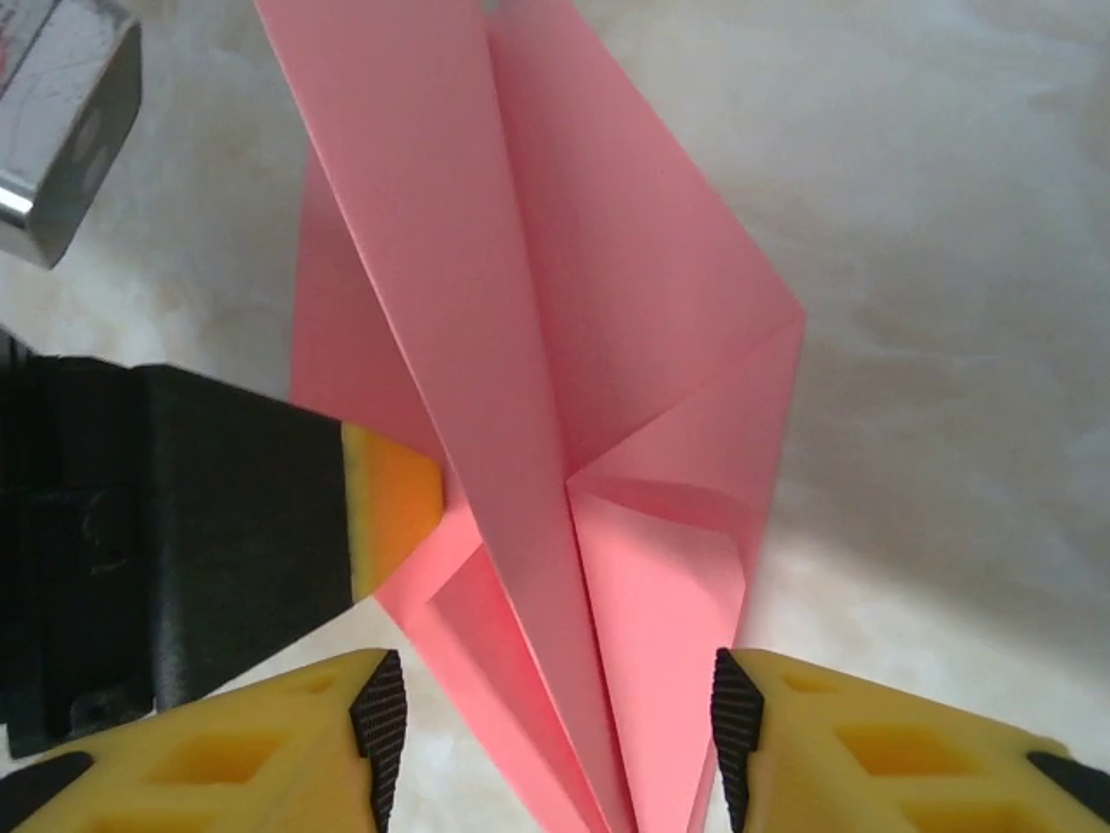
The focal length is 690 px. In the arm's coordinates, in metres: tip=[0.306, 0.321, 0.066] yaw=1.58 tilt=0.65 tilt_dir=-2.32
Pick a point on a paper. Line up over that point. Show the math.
Paper: at (533, 299)
Where the gripper would land: (682, 592)
Offset right in the image ≈ -0.034 m
Offset up in the image ≈ 0.062 m
Image right, in the arm's axes = (cos(yaw), sin(yaw)) = (cos(1.58), sin(1.58)) = (-0.009, 1.000)
Image up, in the arm's axes = (-sin(yaw), cos(yaw)) = (-1.000, -0.009)
Move = offset right × image right + offset up × image up = -0.034 × (-0.009, 1.000) + 0.062 × (-1.000, -0.009) = (-0.062, -0.035) m
New position = tip + move = (0.306, 0.321) + (-0.062, -0.035) = (0.244, 0.286) m
Length of the move = √((-0.062)² + (-0.035)²) = 0.071 m
Already lined up (within 0.02 m)? 0.071 ≥ 0.02, so no
